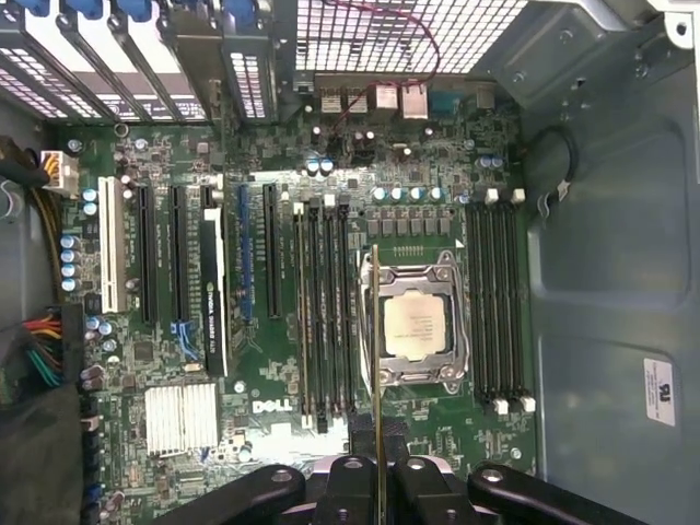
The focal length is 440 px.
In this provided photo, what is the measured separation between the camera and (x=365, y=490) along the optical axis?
103 mm

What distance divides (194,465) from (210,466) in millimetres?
11

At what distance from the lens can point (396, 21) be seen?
0.707ft

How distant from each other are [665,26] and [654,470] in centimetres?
20.4

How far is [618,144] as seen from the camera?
231 millimetres

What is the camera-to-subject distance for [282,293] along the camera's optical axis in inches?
11.66

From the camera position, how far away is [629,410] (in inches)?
9.04

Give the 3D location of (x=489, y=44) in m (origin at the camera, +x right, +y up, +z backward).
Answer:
(0.080, 0.127, -0.243)

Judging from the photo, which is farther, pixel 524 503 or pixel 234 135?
pixel 234 135

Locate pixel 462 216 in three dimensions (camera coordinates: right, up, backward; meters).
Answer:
(0.083, 0.038, -0.315)

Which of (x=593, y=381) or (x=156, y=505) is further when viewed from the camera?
(x=156, y=505)

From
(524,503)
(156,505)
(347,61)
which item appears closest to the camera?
(524,503)

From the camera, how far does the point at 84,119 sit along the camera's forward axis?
275 mm

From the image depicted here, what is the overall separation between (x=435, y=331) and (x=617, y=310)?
0.111 m

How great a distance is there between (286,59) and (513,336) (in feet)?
0.787

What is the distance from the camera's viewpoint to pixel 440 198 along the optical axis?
31.2cm

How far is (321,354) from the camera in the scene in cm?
29.7

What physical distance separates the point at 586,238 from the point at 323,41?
7.59 inches

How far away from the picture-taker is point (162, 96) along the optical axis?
25.0 cm

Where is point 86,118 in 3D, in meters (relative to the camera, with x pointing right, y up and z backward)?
(-0.166, 0.096, -0.273)

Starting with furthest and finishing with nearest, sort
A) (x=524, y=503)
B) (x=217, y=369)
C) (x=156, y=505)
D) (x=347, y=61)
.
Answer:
1. (x=156, y=505)
2. (x=347, y=61)
3. (x=217, y=369)
4. (x=524, y=503)

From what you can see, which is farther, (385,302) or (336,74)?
(385,302)

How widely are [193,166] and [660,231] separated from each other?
0.274 metres
